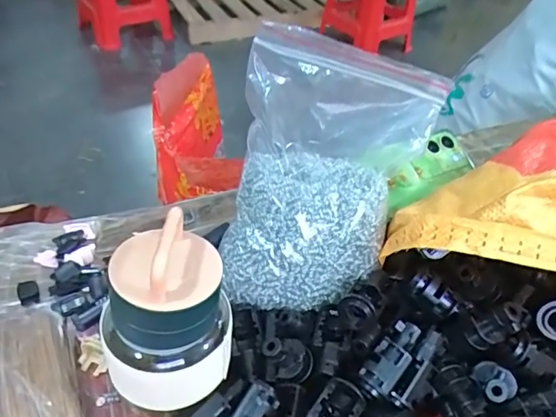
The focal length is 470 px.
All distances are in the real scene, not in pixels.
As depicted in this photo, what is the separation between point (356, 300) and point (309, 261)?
0.041m

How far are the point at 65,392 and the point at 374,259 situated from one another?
22.6 cm

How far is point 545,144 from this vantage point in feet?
1.368

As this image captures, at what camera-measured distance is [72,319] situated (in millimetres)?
334

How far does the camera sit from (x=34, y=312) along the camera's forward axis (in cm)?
33.6

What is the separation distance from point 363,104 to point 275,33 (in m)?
0.100

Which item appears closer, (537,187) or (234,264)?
(537,187)

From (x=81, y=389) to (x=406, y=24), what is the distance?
2290 mm

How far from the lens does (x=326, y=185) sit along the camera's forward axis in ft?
1.103

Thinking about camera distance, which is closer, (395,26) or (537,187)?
(537,187)

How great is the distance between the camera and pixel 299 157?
1.197 feet

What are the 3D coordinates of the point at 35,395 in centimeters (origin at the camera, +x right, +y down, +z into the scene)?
(-14.9, 11.6, 29.0)

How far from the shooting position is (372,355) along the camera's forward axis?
30.3 cm

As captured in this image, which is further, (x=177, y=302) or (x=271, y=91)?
(x=271, y=91)

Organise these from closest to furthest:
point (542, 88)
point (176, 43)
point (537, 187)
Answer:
point (537, 187) → point (542, 88) → point (176, 43)

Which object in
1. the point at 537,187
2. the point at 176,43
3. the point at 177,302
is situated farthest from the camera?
the point at 176,43

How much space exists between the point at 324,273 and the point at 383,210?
2.55 inches

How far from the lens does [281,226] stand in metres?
0.319

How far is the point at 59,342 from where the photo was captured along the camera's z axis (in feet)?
1.069

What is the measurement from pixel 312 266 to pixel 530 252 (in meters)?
0.134

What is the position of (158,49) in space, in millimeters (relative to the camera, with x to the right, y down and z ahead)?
(-562, -747, 2200)

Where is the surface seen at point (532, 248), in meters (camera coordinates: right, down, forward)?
(0.150, 0.024, 0.276)

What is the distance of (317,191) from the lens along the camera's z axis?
329 millimetres
